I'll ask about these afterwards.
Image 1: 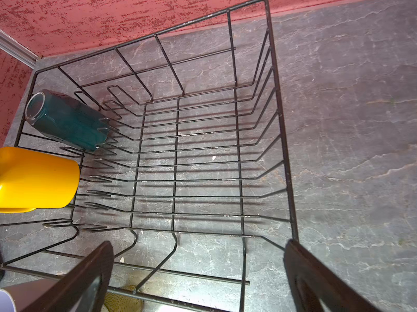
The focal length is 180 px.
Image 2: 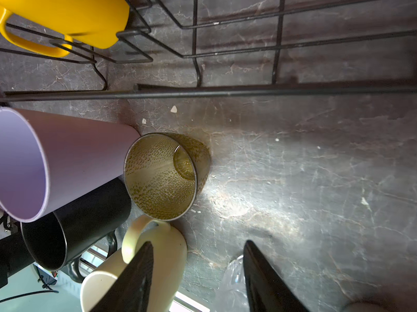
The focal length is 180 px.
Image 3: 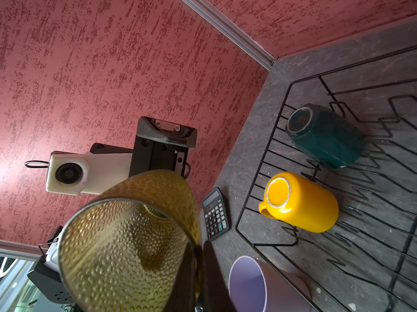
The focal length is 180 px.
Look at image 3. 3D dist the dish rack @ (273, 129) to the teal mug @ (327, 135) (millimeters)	114
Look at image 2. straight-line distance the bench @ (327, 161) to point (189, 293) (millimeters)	244
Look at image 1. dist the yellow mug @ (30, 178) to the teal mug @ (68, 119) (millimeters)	103
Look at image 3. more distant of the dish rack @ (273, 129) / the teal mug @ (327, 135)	dish rack
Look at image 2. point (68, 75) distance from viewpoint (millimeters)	262
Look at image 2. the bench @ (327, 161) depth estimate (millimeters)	183
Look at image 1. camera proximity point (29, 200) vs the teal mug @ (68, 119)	point (29, 200)
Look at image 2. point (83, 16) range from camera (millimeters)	155
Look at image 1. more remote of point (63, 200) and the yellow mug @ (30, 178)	point (63, 200)
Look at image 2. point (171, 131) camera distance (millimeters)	225
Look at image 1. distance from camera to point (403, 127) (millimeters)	264
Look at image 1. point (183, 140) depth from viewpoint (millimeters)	341
